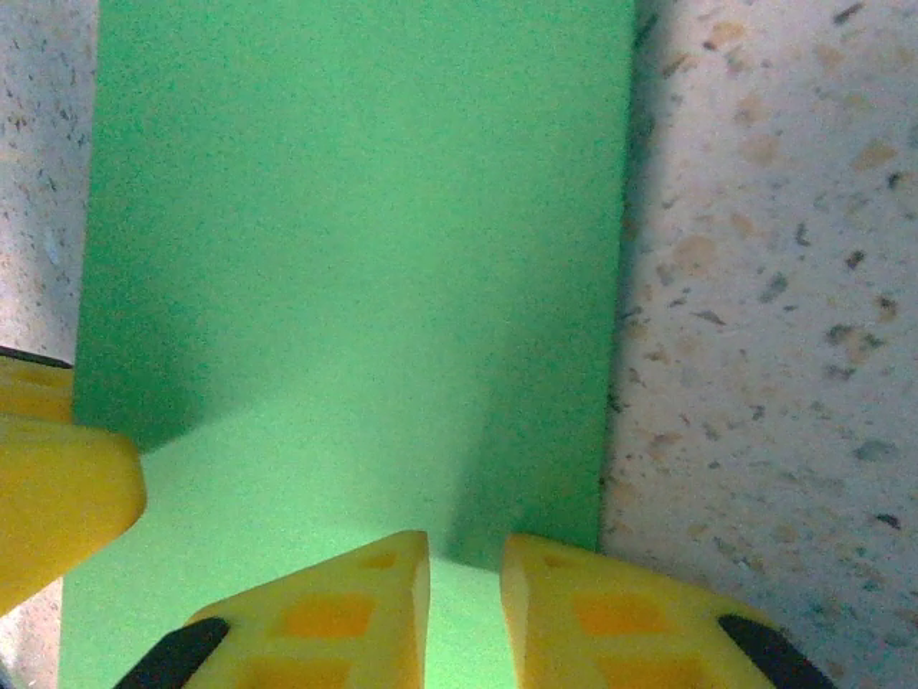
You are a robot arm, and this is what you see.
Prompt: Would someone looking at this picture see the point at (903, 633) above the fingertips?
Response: no

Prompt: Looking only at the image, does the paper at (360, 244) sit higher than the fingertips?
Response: yes

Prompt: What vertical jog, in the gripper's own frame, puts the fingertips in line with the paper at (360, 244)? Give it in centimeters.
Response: 4.9 cm up

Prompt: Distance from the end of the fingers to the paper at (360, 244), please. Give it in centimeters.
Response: ~5.4 cm

